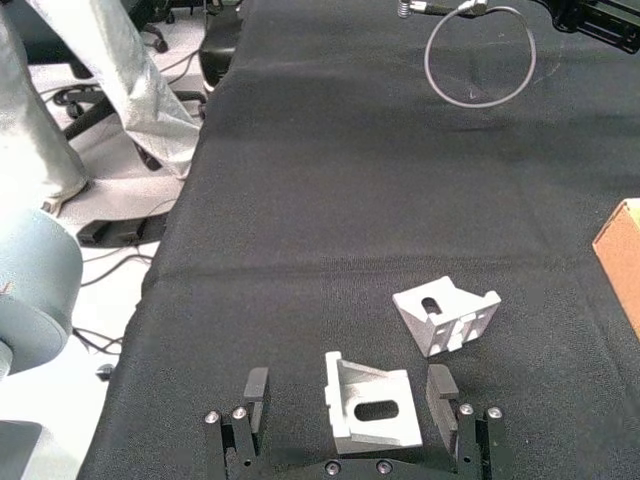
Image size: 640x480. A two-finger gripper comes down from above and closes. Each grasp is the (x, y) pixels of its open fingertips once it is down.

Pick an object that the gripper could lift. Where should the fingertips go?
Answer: [[423, 282], [462, 364]]

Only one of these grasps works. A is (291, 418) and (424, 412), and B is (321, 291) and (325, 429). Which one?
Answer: A

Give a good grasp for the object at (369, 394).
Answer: [[351, 356], [360, 475]]

